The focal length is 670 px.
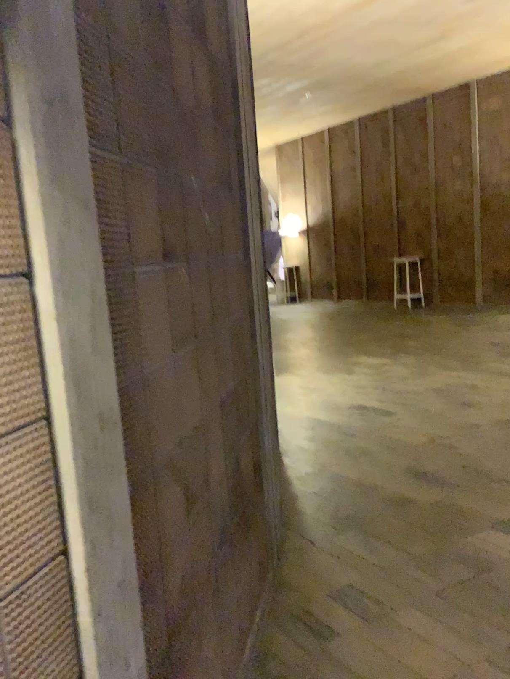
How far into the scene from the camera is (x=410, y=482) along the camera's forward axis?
4244 millimetres

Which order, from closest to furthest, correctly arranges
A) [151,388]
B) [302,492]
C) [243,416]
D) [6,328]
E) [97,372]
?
1. [6,328]
2. [97,372]
3. [151,388]
4. [243,416]
5. [302,492]

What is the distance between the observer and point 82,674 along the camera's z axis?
1246 mm

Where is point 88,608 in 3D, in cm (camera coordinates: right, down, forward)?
(-31, 51, 124)

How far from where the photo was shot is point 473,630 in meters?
2.65

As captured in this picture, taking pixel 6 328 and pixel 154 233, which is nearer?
pixel 6 328

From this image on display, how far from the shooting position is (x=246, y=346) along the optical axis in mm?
3006

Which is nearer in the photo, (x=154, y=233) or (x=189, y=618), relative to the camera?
(x=154, y=233)

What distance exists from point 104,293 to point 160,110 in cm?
75

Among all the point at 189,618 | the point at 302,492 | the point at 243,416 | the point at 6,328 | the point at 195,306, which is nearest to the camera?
the point at 6,328

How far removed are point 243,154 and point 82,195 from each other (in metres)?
1.98

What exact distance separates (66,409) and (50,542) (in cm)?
23

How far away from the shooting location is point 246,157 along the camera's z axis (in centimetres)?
324

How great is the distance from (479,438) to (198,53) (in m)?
3.57

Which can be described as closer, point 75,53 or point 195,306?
point 75,53

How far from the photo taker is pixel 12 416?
1093 millimetres

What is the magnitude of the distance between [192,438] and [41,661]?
1.01 metres

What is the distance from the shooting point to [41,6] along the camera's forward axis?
1.16 m

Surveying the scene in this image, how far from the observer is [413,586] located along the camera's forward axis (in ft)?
9.86

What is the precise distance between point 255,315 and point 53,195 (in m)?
2.01

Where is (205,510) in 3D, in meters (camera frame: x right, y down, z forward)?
(-0.16, 0.56, 2.18)

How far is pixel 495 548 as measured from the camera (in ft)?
10.9

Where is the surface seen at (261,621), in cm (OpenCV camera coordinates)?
(3, 118, 278)
